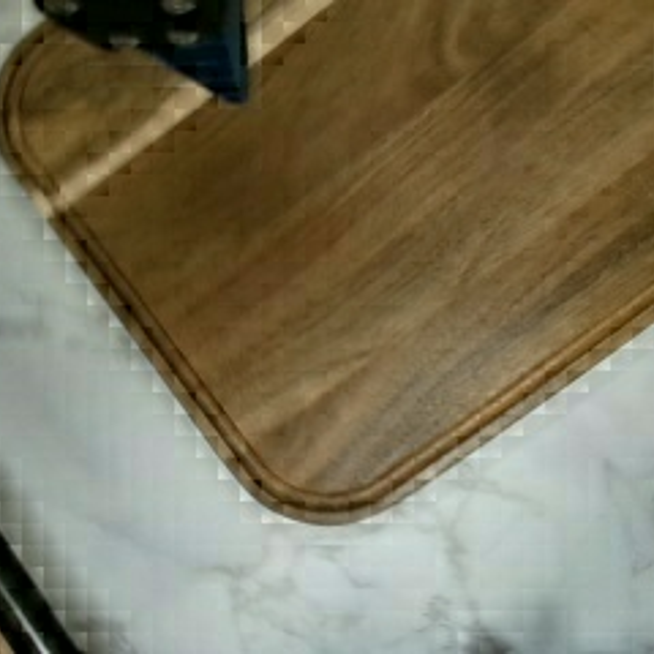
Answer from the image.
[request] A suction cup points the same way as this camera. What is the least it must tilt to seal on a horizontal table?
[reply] Approx. 5 degrees.
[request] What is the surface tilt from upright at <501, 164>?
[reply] Approx. 90 degrees.
